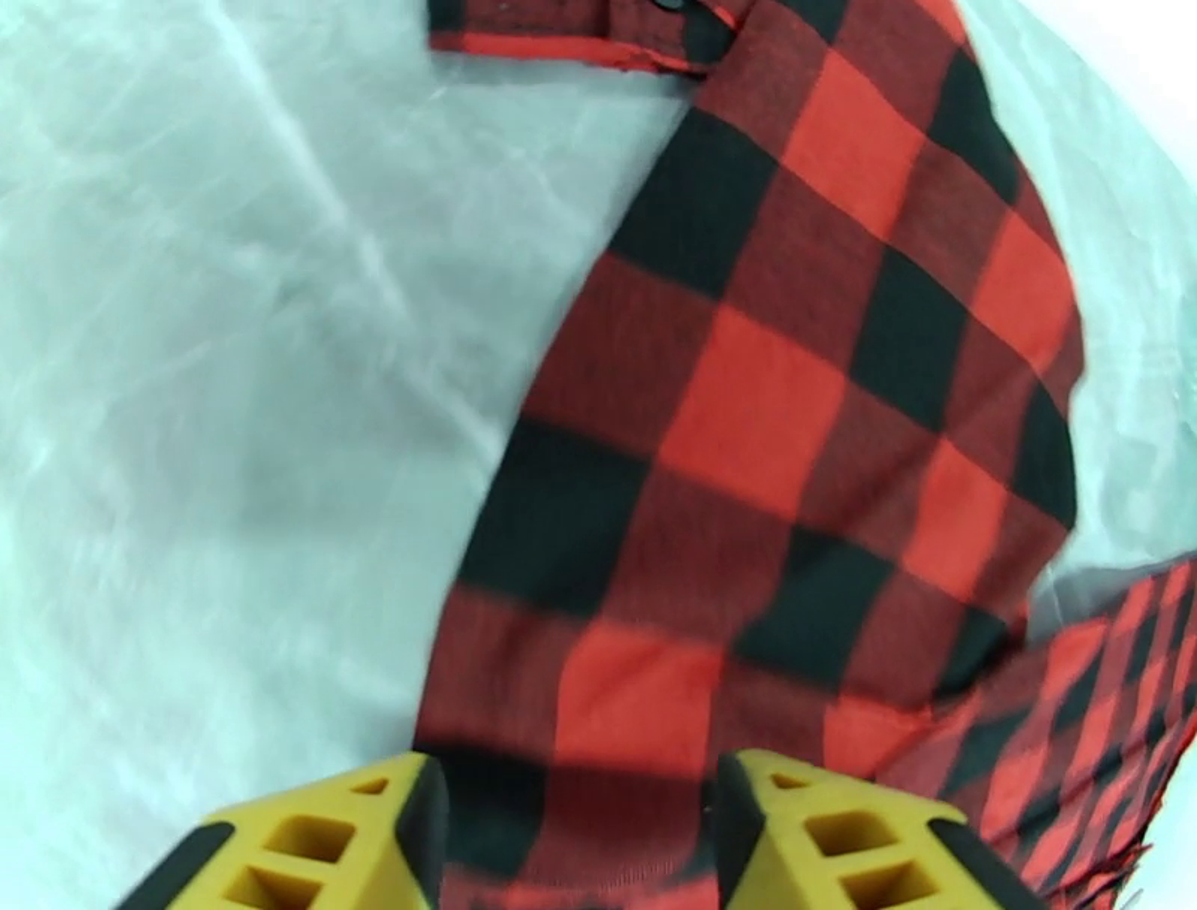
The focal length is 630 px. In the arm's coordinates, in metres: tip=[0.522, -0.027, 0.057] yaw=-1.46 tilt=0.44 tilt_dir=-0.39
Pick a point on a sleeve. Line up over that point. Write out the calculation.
Sleeve: at (778, 434)
Where the gripper would land: (544, 666)
Offset right in the picture ≈ 0.055 m
Offset up in the picture ≈ 0.051 m
Picture right, in the arm's axes = (cos(yaw), sin(yaw)) = (cos(-1.46), sin(-1.46)) = (0.111, -0.994)
Picture up, in the arm's axes = (-sin(yaw), cos(yaw)) = (0.994, 0.111)
Move = offset right × picture right + offset up × picture up = 0.055 × (0.111, -0.994) + 0.051 × (0.994, 0.111) = (0.057, -0.049) m
Target = tip + move = (0.522, -0.027) + (0.057, -0.049) = (0.579, -0.076) m
Length of the move = √(0.057² + (-0.049)²) = 0.075 m
Lined up to begin with (within 0.02 m)? 0.075 ≥ 0.02, so no
